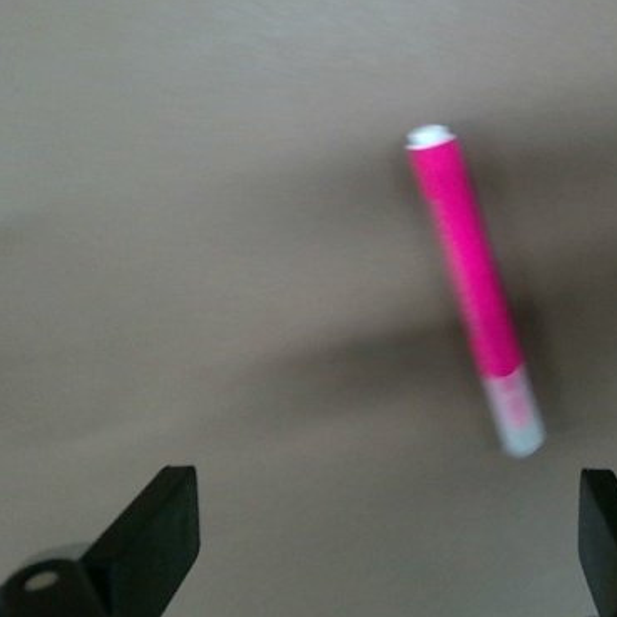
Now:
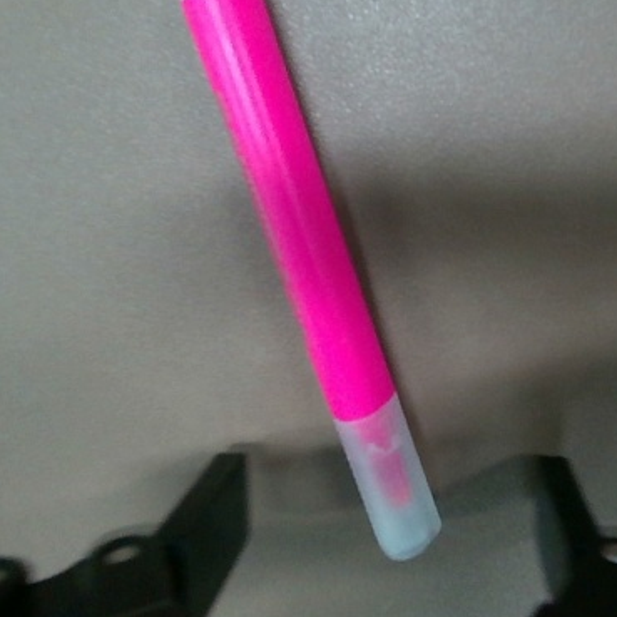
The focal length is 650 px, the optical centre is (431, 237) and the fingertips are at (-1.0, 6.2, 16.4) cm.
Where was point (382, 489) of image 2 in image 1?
[510, 416]
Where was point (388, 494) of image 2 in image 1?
[514, 419]
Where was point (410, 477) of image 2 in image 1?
[528, 410]
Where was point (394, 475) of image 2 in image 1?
[518, 409]
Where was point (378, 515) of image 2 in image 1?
[507, 431]
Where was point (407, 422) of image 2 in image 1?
[529, 379]
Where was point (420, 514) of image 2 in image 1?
[533, 432]
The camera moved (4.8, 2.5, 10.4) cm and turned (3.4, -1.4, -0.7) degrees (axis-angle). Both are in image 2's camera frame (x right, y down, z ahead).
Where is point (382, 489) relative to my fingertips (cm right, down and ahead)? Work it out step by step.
In image 1: (510, 416)
Lens distortion: small
With the camera's turn undone = (510, 416) rotated by (-3.4, 1.4, 0.7) degrees = (525, 460)
Disparity in x = 525 - 382 = 143 px
Pixels from centre = 525 - 431 = 94 px
Depth = (focal length · move right - pixels from centre · move ahead) / disparity = (650 · 4.8 - 94 · 10.4) / 143 = (3120 - 977.6) / 143 = 2142.4 / 143 = 15.0 cm
Right of the camera = (x - centre x) · depth / focal length = (382 - 431) · 15.0 / 650 = -1.1 cm
Down from the camera = (y - centre y) · depth / focal length = (489 - 237) · 15.0 / 650 = 5.8 cm
Offset = (right, down, depth) - fingertips = (-1.1, 5.8, 15.0) - (-1.0, 6.2, 16.4) = (-0.1, -0.4, -1.4) cm
Between the fingers? yes
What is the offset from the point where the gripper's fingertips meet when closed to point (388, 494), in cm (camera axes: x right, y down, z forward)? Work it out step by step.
In image 1: (514, 419)
Lens distortion: small
With the camera's turn undone = (514, 419) rotated by (-3.4, 1.4, 0.7) degrees = (529, 463)
Disparity in x = 529 - 388 = 141 px
Pixels from centre = 529 - 431 = 98 px
Depth = (focal length · move right - pixels from centre · move ahead) / disparity = (650 · 4.8 - 98 · 10.4) / 141 = (3120 - 1019.2) / 141 = 2100.8 / 141 = 14.9 cm
Right of the camera = (x - centre x) · depth / focal length = (388 - 431) · 14.9 / 650 = -1.0 cm
Down from the camera = (y - centre y) · depth / focal length = (494 - 237) · 14.9 / 650 = 5.9 cm
Offset = (right, down, depth) - fingertips = (-1.0, 5.9, 14.9) - (-1.0, 6.2, 16.4) = (0.0, -0.3, -1.5) cm
Between the fingers? yes
